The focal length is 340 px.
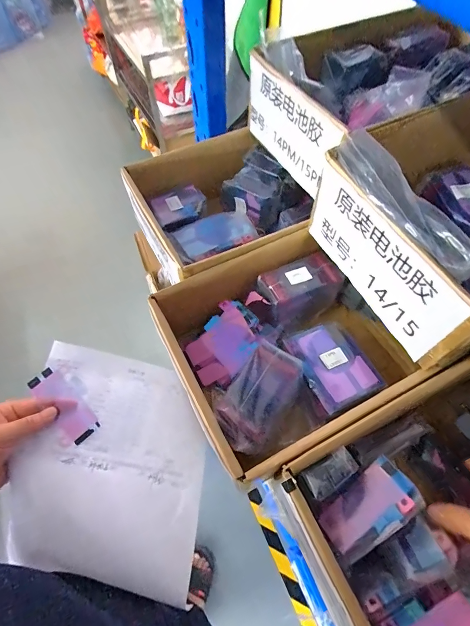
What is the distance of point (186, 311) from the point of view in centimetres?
43.3

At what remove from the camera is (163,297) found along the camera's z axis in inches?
15.82

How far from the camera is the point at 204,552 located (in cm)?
114.6

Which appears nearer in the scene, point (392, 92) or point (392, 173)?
point (392, 173)

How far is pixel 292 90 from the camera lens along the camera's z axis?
40.1 cm

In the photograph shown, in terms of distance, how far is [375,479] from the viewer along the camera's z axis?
319 millimetres

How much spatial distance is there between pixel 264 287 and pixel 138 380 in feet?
0.66

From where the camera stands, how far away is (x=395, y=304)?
343mm

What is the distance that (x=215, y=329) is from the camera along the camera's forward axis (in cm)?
45.3

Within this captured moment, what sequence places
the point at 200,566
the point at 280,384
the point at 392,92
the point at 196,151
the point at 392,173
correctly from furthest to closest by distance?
the point at 200,566
the point at 196,151
the point at 392,92
the point at 280,384
the point at 392,173

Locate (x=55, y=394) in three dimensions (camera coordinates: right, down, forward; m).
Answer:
(-0.203, 0.092, 0.390)

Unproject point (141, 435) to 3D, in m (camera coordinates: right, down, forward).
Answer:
(-0.112, 0.147, 0.413)

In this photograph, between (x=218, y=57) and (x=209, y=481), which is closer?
(x=218, y=57)

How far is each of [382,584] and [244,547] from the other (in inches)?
43.28

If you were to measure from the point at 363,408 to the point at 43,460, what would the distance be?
0.34 m

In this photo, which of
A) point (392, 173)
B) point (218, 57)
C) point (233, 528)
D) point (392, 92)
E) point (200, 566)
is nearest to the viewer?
point (392, 173)

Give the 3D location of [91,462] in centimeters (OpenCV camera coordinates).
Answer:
(-15.8, 16.4, 37.9)

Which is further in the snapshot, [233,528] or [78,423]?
[233,528]

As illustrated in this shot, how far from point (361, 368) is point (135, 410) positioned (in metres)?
0.28

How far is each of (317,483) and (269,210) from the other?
1.310 ft

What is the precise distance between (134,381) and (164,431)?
7.4 centimetres

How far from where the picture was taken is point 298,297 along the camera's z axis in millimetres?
433

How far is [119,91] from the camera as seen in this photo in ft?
6.53
